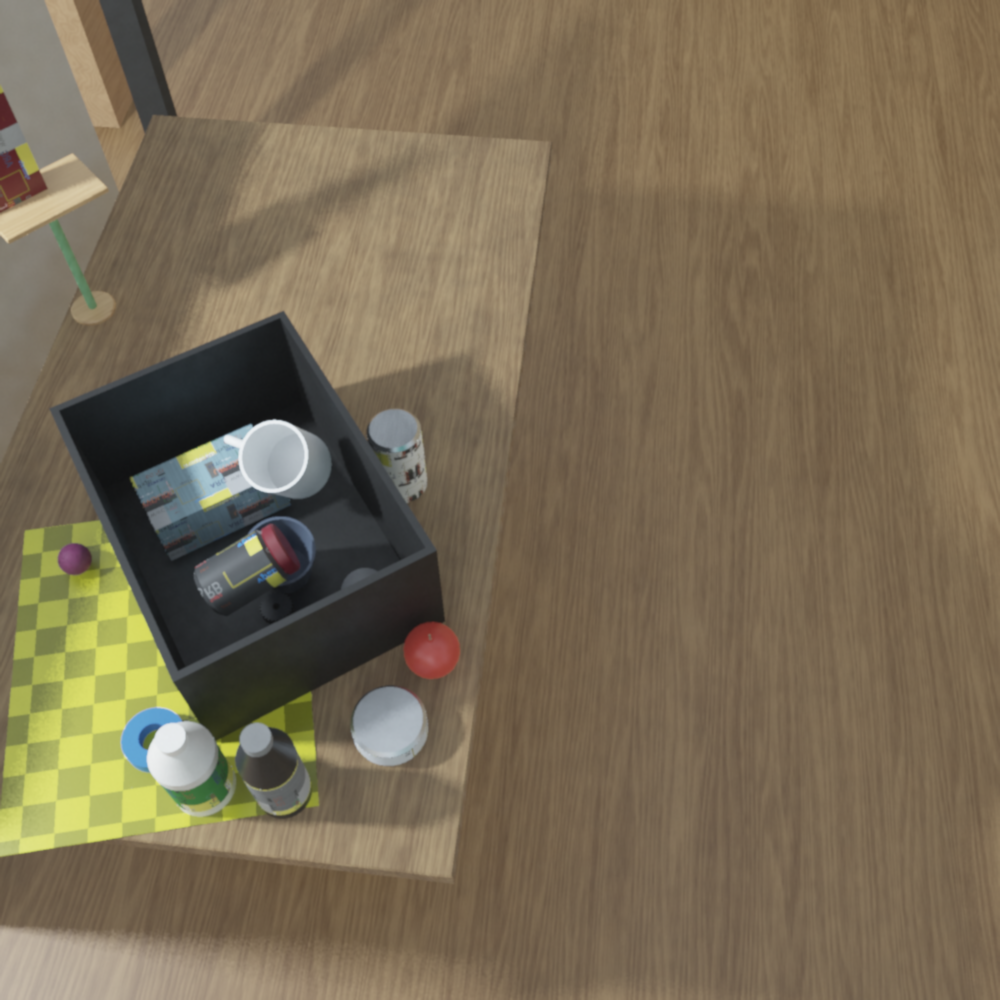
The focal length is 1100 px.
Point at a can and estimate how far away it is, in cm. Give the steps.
Pixel: (389, 725)
Edge pixels: (377, 687), (402, 762)
Size in pixels = √((402 − 377)² + (762 − 687)²) = 79 px
True size ≈ 8.8 cm
Depth = focal length × true size ÷ size in pixels = 1100 × 8.8 ÷ 79 = 122.5 cm
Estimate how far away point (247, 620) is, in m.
1.326
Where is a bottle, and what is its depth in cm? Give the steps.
Pixel: (191, 768)
Edge pixels: (163, 787), (219, 749)
Size in pixels = √((219 − 163)² + (787 − 749)²) = 68 px
True size ≈ 6.5 cm
Depth = focal length × true size ÷ size in pixels = 1100 × 6.5 ÷ 68 = 105.1 cm
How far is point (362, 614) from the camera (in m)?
1.203
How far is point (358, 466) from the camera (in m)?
1.335
